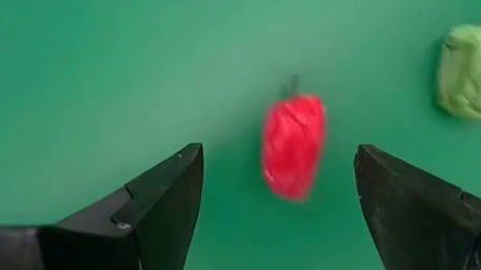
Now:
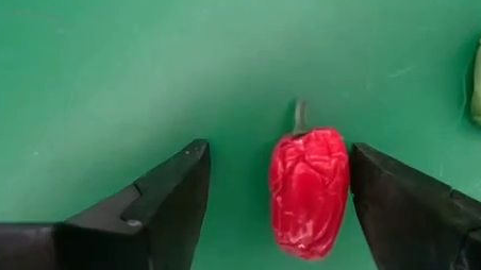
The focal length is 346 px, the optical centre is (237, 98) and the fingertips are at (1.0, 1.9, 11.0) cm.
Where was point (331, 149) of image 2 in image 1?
[314, 110]
